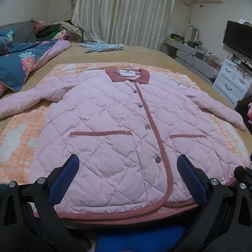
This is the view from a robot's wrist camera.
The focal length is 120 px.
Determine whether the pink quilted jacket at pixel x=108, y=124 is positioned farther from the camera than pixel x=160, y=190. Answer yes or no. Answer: Yes
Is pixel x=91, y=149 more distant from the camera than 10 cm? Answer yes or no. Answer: Yes
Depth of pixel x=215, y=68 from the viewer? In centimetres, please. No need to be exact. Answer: The depth is 126 cm.
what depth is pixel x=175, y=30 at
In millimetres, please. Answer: The camera is 2131 mm from pixel x=175, y=30.
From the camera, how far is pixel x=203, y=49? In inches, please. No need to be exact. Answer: Estimated at 64 in.
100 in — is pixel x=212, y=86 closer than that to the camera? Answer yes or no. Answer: Yes
